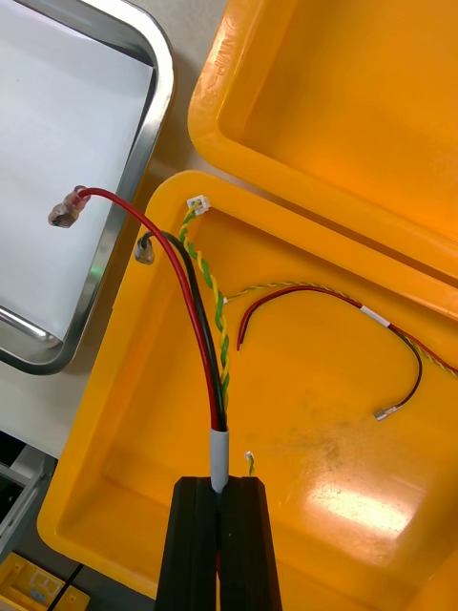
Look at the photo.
How far apart, point to point, are the spot at pixel (140, 345) and the spot at pixel (405, 106), in meters? A rough figure will do. Reply in plain English. I'd say 0.23m.
Which of the spot at pixel (424, 501) and the spot at pixel (416, 171) is at the greater distance from the camera? Reply in plain English. The spot at pixel (424, 501) is the more distant one.
I'd like the distance from the camera to the spot at pixel (68, 377). (in meters) A rough figure will do. Reply in plain English. About 0.32m.
